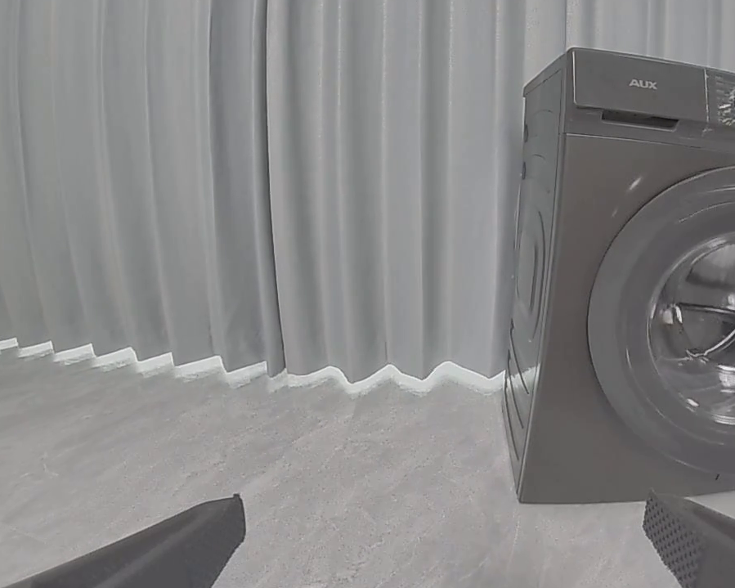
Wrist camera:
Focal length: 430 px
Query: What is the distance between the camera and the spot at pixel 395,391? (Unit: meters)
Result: 1.233
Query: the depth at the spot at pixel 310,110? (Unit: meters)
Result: 1.075
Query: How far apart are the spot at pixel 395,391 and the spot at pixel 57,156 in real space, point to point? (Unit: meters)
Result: 1.310
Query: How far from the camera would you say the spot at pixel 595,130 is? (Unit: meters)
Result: 0.518
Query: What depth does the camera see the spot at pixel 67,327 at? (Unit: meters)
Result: 1.419
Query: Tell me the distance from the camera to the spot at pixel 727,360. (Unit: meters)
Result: 0.618
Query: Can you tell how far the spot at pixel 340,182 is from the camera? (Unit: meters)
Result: 1.094
